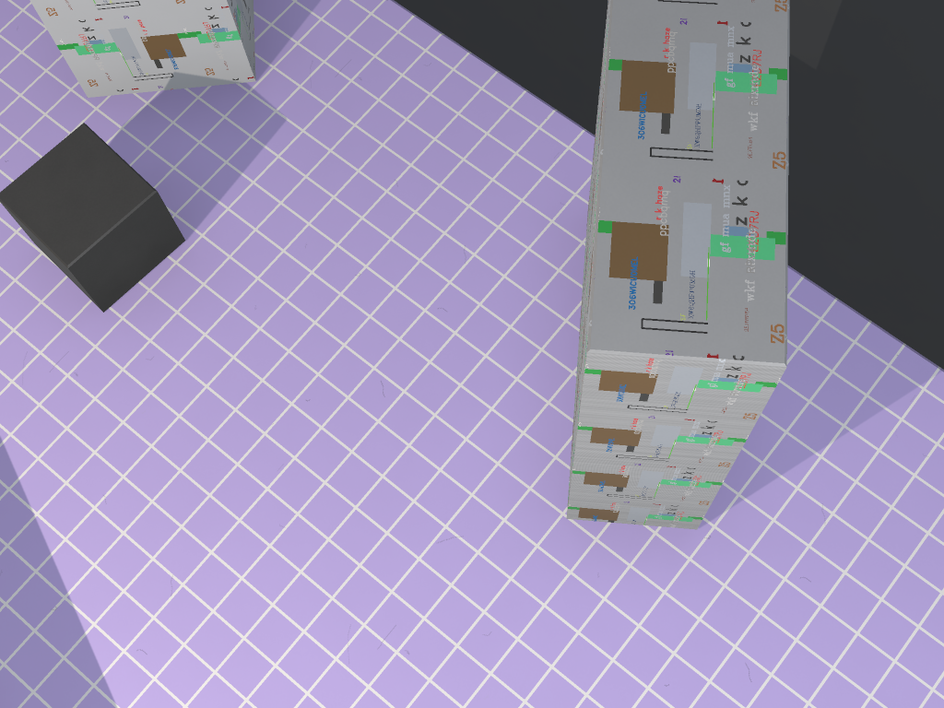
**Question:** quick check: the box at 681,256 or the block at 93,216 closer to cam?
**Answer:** the box

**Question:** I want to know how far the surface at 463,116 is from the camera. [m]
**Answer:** 0.645m

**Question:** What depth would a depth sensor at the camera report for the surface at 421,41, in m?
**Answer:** 0.662m

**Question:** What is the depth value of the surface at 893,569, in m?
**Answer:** 0.556m

